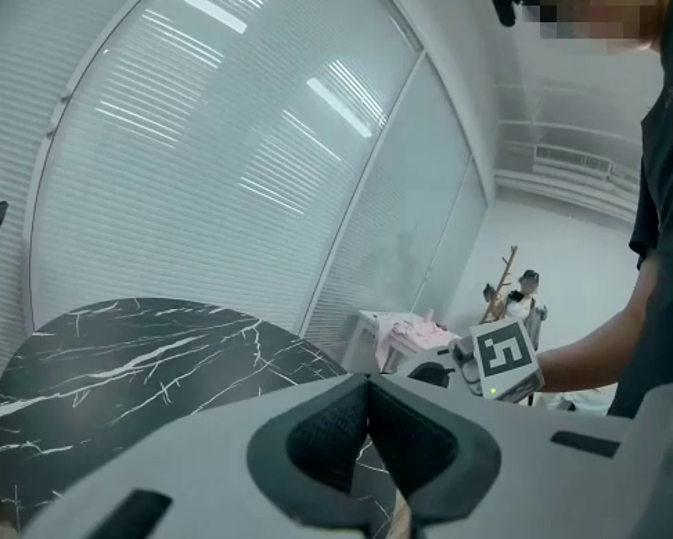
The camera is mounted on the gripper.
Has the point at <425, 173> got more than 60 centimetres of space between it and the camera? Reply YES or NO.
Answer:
YES.
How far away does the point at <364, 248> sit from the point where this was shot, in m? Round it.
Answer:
Approximately 1.08 metres.
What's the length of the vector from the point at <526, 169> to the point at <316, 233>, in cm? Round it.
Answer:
roughly 278 centimetres
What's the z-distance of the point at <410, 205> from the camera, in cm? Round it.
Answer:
Its depth is about 121 centimetres.
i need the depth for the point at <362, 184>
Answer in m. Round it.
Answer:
Close to 0.92 metres.
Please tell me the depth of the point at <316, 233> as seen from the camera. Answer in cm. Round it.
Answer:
It's about 88 centimetres away.
